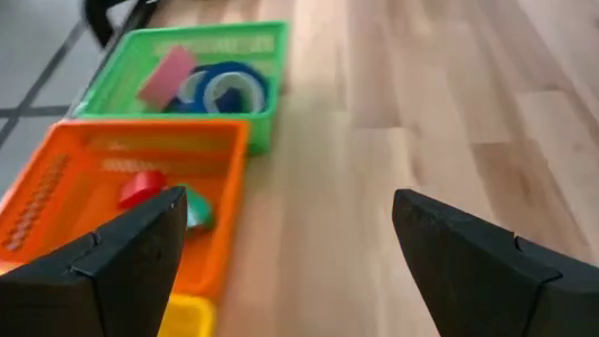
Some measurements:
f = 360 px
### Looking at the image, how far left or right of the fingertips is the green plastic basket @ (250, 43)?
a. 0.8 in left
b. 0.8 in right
a. 0.8 in left

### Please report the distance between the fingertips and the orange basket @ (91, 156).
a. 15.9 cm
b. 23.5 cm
b. 23.5 cm

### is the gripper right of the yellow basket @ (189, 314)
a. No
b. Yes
b. Yes

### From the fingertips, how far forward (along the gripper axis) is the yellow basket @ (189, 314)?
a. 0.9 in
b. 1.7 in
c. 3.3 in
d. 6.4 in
b. 1.7 in

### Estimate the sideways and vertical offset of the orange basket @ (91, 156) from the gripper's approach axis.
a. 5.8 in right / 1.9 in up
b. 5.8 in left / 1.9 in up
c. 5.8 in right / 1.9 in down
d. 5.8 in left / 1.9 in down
d. 5.8 in left / 1.9 in down

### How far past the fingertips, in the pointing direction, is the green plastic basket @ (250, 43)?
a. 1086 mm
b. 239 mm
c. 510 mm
b. 239 mm

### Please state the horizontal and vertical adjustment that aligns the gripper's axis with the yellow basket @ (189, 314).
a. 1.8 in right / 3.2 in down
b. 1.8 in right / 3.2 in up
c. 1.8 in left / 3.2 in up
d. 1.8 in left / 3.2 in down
d. 1.8 in left / 3.2 in down

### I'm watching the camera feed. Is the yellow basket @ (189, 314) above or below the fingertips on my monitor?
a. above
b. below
b. below

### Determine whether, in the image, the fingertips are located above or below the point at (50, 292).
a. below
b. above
b. above

